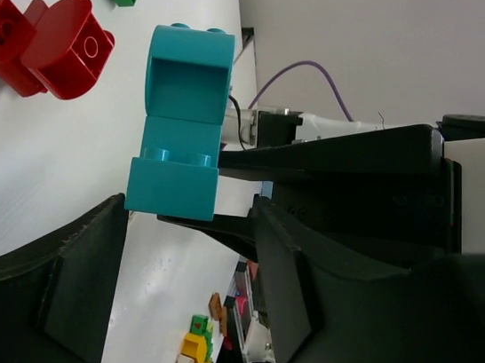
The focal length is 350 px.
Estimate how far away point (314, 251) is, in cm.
8.5
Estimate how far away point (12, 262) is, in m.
0.079
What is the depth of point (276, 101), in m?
0.912
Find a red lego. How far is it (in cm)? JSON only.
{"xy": [55, 48], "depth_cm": 20.7}
